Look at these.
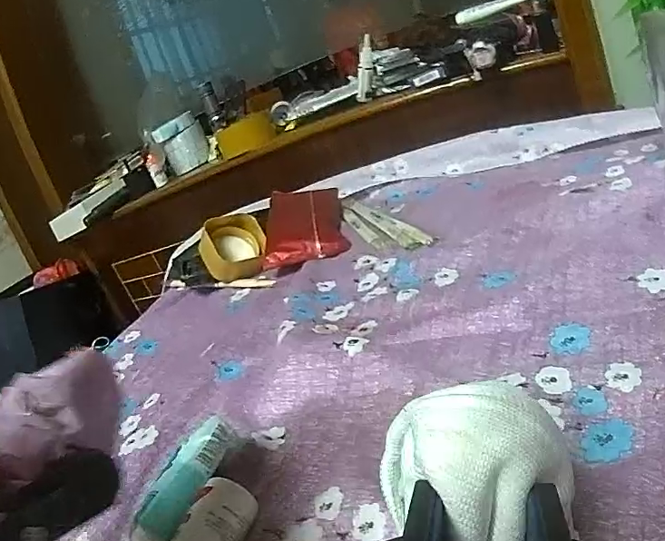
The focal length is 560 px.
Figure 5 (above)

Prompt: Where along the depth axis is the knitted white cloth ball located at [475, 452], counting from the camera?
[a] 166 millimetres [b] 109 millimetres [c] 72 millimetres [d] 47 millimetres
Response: [b] 109 millimetres

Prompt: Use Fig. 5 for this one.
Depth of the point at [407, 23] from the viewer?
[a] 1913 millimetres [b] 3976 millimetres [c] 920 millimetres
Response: [c] 920 millimetres

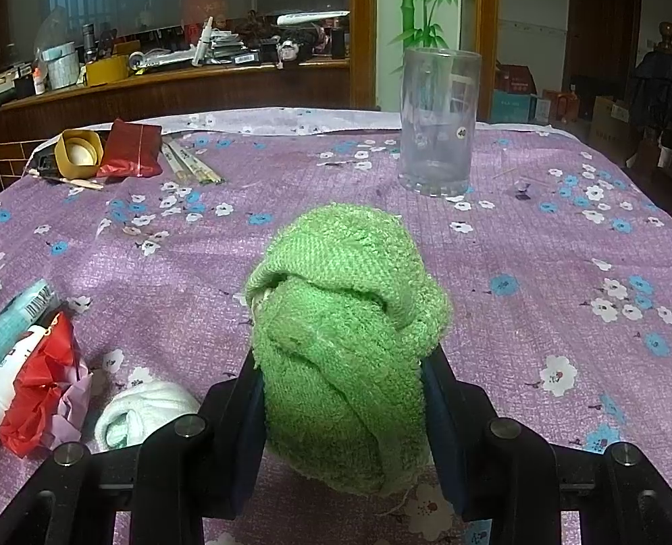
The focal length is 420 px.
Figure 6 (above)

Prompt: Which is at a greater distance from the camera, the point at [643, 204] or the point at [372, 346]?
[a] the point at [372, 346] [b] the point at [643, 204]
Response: [b] the point at [643, 204]

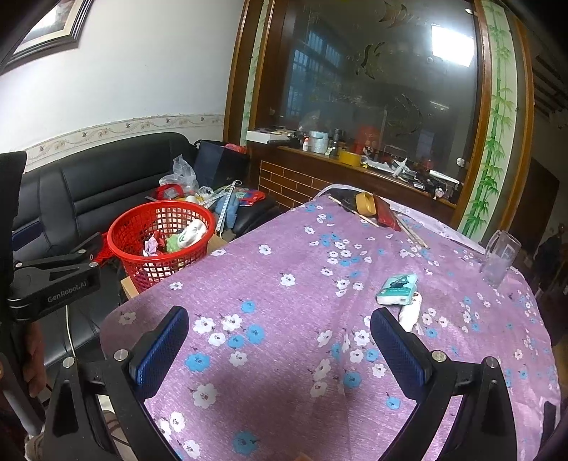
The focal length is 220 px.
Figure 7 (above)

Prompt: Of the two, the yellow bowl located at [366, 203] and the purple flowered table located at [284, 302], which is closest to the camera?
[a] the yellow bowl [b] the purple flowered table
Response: [b] the purple flowered table

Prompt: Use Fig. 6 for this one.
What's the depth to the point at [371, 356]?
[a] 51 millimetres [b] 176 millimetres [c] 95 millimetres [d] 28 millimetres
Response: [c] 95 millimetres

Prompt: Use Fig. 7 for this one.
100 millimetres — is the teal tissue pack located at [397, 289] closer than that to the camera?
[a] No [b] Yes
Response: [a] No

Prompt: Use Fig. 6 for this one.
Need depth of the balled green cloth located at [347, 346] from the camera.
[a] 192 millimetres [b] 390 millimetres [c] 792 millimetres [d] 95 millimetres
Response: [d] 95 millimetres

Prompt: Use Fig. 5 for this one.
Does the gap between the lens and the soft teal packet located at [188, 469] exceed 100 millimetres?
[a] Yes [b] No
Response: [a] Yes

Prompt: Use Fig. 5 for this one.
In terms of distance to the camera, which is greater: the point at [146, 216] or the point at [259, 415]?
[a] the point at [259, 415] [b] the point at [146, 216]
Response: [b] the point at [146, 216]

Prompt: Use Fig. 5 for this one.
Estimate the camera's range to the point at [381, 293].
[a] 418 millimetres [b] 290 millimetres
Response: [a] 418 millimetres

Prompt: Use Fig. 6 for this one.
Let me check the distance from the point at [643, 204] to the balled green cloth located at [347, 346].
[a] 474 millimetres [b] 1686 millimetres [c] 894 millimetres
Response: [a] 474 millimetres

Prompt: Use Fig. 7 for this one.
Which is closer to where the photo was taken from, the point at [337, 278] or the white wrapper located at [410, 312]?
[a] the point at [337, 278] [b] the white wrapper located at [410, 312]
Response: [b] the white wrapper located at [410, 312]

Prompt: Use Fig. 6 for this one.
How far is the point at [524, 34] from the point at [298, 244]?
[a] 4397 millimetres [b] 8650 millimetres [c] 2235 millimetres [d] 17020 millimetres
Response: [a] 4397 millimetres

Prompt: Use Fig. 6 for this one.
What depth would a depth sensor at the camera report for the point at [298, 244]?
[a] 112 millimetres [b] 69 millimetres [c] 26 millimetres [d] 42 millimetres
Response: [a] 112 millimetres

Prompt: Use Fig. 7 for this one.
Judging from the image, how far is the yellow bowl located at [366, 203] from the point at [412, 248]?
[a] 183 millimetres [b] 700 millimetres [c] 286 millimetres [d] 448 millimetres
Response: [a] 183 millimetres

